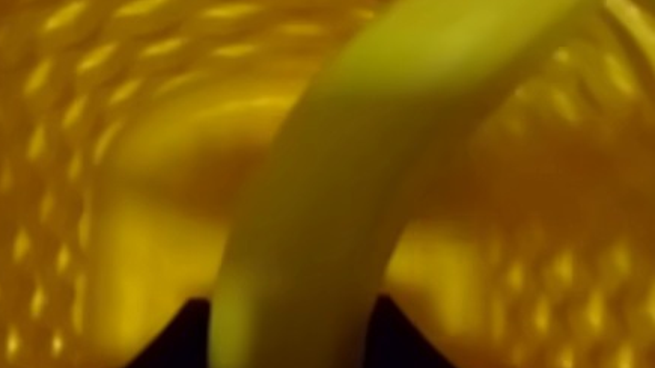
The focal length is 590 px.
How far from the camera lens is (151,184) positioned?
187mm

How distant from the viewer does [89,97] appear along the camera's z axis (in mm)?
161

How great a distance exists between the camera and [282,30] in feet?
0.582

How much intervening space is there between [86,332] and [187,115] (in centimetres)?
7.9

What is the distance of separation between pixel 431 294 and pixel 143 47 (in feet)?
0.396

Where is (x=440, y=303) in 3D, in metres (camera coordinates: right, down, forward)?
(0.038, 0.040, 0.190)

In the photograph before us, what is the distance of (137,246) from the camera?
0.601 feet

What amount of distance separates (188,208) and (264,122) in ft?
0.126

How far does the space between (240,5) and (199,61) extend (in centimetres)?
2.4

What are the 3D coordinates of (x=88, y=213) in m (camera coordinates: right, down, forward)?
(-0.076, 0.009, 0.175)

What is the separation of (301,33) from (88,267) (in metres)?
0.099

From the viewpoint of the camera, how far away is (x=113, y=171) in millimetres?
180

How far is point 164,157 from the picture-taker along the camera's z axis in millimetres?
189

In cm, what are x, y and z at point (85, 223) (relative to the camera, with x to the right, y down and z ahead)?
(-7.7, 1.2, 17.4)

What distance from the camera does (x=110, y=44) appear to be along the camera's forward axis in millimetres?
156

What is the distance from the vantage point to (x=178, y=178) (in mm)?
190

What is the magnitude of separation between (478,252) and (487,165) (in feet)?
0.096

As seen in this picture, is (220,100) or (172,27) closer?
(172,27)

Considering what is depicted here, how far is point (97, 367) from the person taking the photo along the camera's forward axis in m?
0.171

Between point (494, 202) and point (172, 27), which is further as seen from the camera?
point (494, 202)
